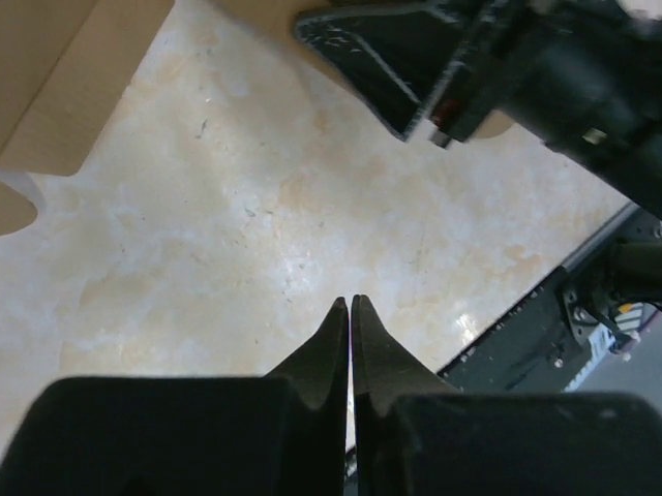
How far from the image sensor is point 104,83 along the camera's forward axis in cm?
21.7

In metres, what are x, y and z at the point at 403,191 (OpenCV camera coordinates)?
(0.052, -0.040, 0.315)

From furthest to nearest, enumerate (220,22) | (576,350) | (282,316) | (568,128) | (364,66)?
(576,350)
(282,316)
(220,22)
(364,66)
(568,128)

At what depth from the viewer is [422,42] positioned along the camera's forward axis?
0.635ft

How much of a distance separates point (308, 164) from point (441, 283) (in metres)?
0.142

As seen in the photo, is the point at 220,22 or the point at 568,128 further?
the point at 220,22

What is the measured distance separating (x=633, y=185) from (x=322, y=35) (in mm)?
161

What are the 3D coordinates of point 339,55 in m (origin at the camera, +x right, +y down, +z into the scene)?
(0.005, -0.096, 0.223)

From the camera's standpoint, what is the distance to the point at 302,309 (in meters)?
0.282

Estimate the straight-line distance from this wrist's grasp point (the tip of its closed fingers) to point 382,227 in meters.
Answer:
0.166

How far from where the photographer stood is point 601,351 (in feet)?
1.527

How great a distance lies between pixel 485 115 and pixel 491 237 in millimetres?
197

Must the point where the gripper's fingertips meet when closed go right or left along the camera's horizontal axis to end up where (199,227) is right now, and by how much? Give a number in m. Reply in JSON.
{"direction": "left", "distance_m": 0.079}

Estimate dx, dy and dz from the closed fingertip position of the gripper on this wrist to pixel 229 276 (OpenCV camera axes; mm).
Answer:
(-65, -3, 107)

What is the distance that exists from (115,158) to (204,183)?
44mm

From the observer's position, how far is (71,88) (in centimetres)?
21.1

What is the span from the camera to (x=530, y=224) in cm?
39.2

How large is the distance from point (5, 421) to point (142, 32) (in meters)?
0.194

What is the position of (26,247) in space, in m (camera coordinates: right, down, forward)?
(-0.137, 0.000, 0.207)

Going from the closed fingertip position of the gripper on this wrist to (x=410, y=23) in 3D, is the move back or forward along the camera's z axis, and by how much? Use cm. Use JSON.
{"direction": "forward", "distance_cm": 4.2}

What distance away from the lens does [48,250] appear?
8.31 inches

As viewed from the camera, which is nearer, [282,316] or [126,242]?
[126,242]

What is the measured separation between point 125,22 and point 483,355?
0.340 meters

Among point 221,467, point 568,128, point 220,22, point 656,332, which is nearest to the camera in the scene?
point 221,467

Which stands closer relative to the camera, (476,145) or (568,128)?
(568,128)

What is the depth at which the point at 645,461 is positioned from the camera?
0.096 feet

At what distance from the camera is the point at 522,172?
0.382 metres
